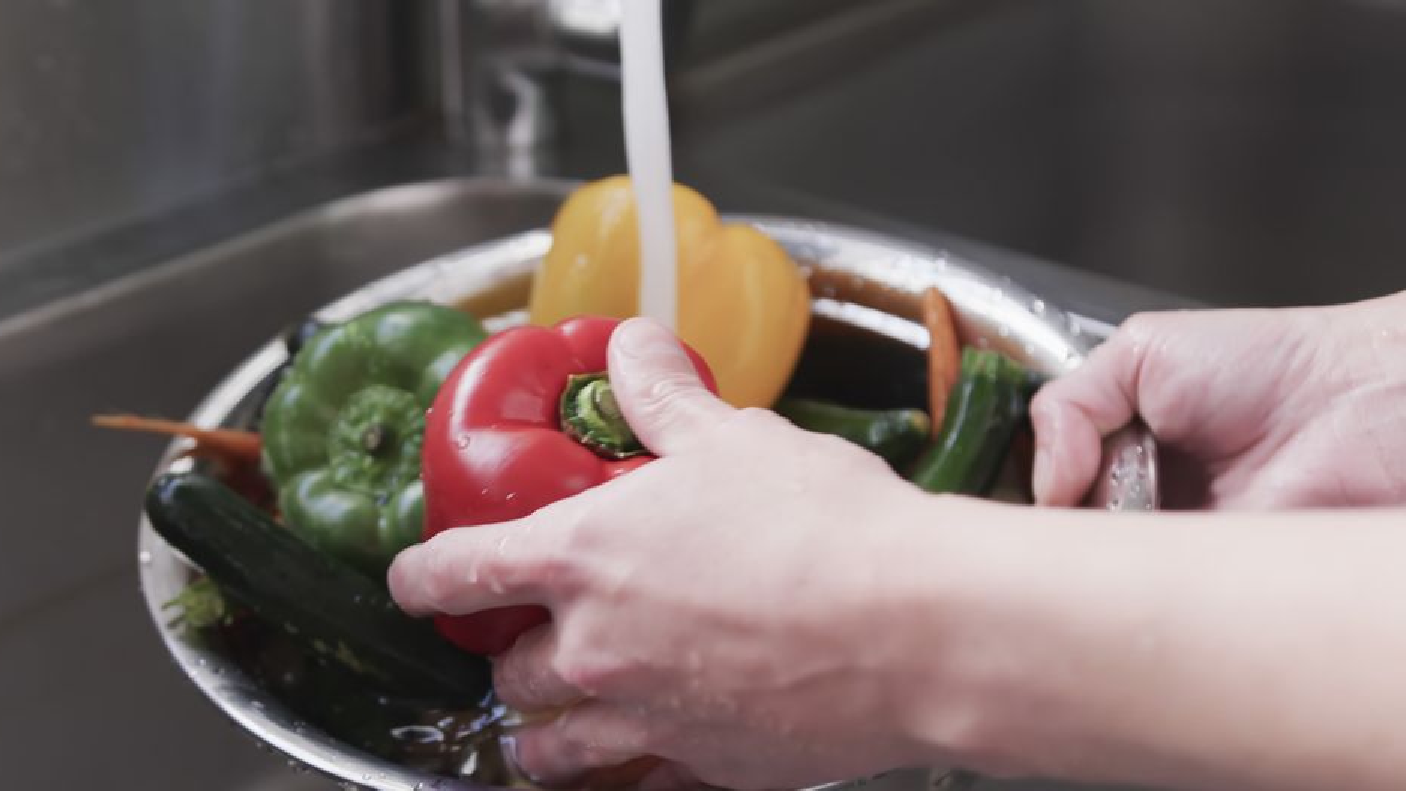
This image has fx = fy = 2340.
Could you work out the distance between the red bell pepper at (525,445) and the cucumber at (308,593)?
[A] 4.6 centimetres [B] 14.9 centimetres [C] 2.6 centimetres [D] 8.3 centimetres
[D] 8.3 centimetres

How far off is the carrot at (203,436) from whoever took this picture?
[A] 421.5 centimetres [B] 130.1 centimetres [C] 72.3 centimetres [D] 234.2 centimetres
[C] 72.3 centimetres

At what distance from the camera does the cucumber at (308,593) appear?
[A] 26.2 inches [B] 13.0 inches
[A] 26.2 inches

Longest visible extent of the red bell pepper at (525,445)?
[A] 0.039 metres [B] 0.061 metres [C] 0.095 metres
[C] 0.095 metres

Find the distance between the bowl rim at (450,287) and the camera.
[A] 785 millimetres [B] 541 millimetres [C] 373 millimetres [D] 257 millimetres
[A] 785 millimetres

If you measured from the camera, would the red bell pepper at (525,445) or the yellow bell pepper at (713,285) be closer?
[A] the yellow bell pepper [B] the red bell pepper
[B] the red bell pepper

